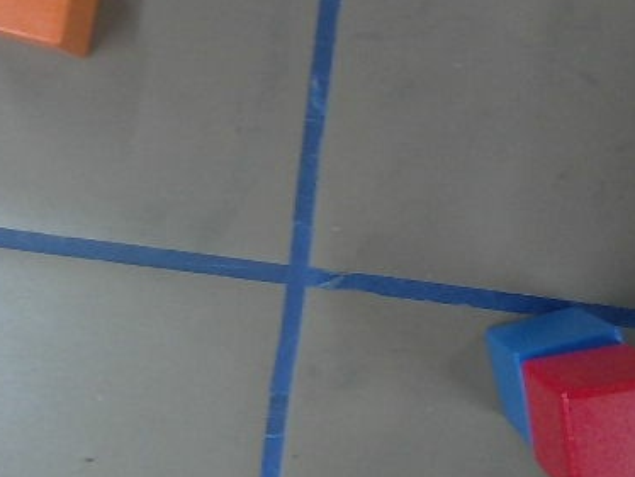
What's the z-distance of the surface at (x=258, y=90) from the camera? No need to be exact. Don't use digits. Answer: Fifteen inches.
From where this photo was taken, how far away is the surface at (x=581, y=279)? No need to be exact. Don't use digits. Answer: Sixteen inches.
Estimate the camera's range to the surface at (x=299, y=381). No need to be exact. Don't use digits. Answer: Sixteen inches.
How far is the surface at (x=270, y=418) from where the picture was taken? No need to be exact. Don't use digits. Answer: Sixteen inches.
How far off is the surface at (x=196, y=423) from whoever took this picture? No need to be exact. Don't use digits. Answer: Sixteen inches.
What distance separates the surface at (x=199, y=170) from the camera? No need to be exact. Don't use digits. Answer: Fifteen inches.
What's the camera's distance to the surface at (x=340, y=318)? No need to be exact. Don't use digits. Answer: Sixteen inches.
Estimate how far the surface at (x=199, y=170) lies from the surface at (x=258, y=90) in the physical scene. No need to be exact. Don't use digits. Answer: Two inches.
